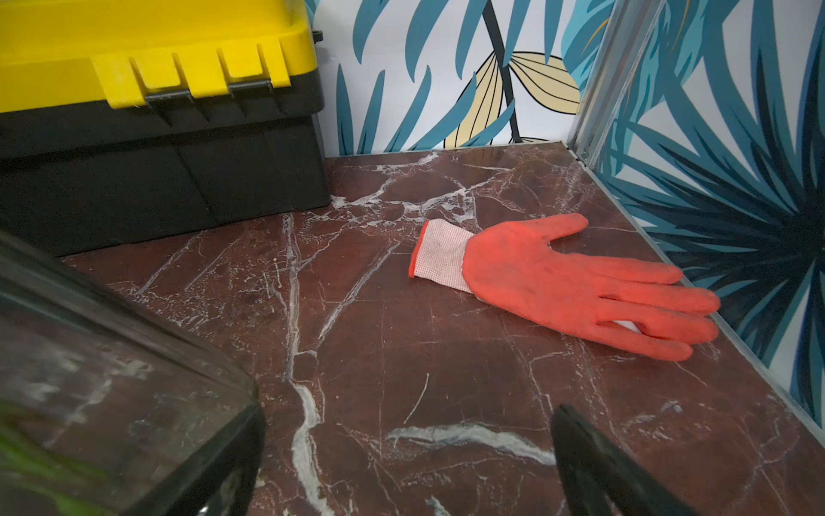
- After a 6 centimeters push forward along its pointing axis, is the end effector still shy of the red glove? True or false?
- True
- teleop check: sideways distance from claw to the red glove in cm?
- About 13.2 centimeters right.
